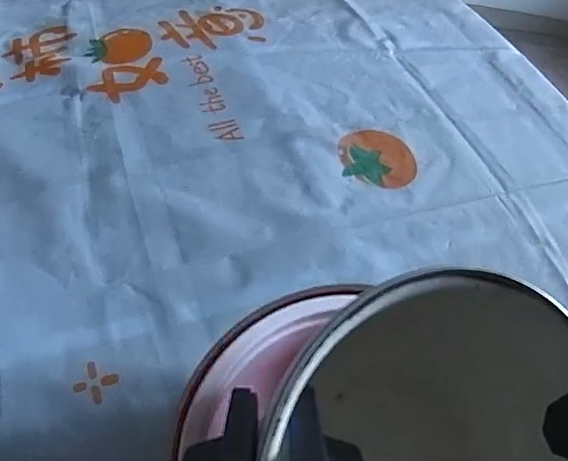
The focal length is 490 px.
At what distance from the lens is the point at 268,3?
42.6 centimetres

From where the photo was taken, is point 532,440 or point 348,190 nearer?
point 532,440

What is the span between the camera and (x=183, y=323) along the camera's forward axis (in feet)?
0.724

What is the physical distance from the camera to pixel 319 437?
0.094 m

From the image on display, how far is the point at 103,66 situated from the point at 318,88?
165 mm

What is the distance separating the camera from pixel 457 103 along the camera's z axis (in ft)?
1.191

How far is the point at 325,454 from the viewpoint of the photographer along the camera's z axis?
8.8cm

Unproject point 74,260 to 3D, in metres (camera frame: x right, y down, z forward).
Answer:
(-0.109, 0.014, 0.233)

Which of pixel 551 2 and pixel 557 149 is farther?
pixel 551 2

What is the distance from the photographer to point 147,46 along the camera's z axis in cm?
36.0

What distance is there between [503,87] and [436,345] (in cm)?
34.4

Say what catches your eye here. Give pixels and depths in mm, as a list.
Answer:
- pink bowl [240,364]: 138 mm
- tablecloth [208,232]: 255 mm

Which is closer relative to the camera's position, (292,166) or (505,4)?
(292,166)

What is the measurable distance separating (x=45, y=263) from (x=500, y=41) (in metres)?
0.476

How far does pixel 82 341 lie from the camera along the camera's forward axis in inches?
8.19

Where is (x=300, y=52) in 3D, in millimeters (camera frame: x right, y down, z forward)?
(13, -146, 375)

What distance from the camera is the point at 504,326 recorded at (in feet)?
0.415

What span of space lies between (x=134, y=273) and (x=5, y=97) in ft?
0.653
